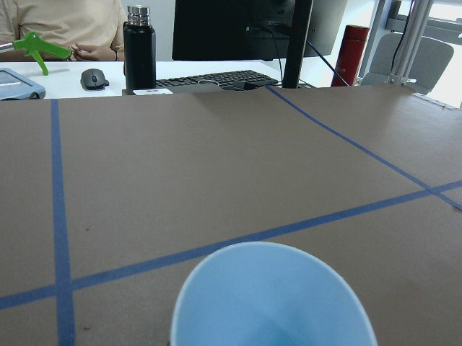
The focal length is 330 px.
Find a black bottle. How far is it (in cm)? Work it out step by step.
Pixel: (139, 44)
Edges: (124, 49), (155, 48)
Apparent size = √((155 - 124)² + (49 - 48)²) = 31 px
Real size ≈ 6.8 cm
Depth = focal length · real size / apparent size = 330 · 6.8 / 31 = 72.4 cm
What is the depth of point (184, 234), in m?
0.29
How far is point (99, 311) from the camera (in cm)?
21.8
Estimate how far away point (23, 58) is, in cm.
109.0
